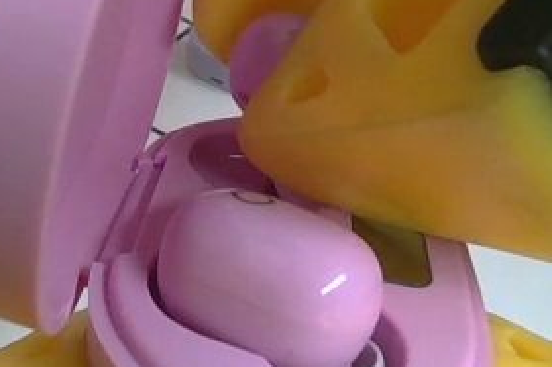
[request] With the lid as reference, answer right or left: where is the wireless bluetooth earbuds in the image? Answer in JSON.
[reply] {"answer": "right"}
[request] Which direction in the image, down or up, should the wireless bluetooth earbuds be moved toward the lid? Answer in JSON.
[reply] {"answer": "up"}
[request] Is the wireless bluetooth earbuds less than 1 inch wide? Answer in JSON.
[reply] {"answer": true}
